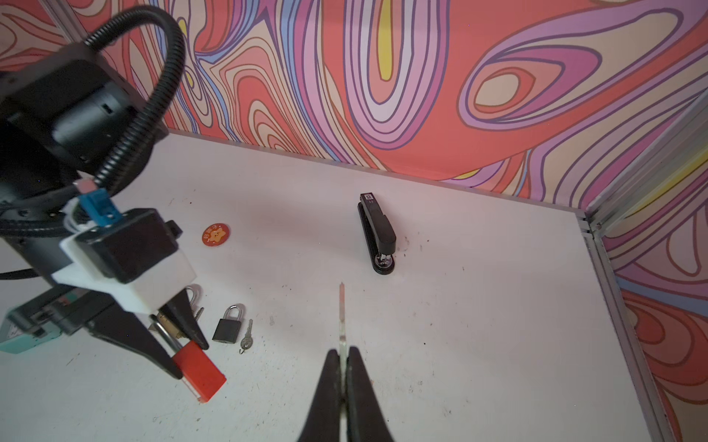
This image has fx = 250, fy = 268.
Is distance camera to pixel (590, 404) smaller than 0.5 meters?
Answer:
yes
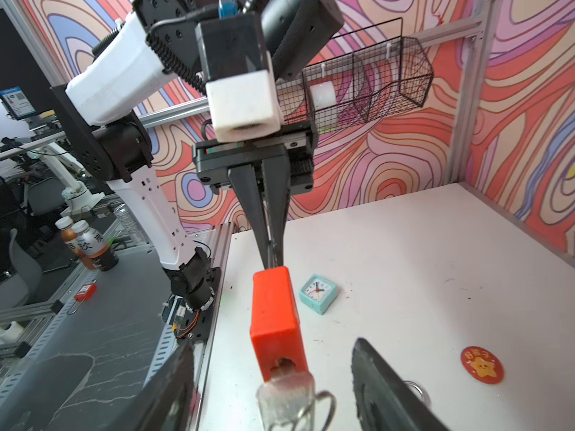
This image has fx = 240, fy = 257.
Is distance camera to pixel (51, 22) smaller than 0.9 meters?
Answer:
yes
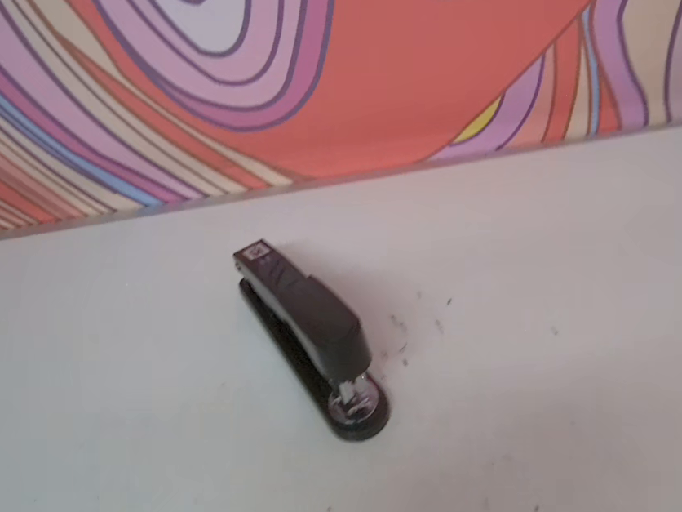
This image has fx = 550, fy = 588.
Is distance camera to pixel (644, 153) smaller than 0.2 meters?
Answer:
no
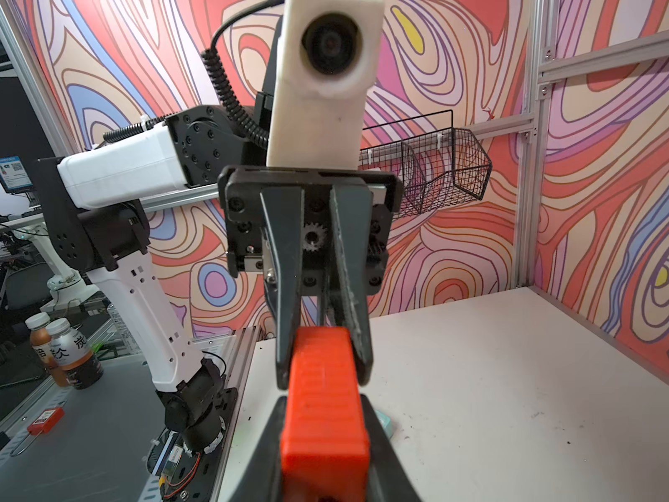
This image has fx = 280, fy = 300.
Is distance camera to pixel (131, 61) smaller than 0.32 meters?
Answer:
no
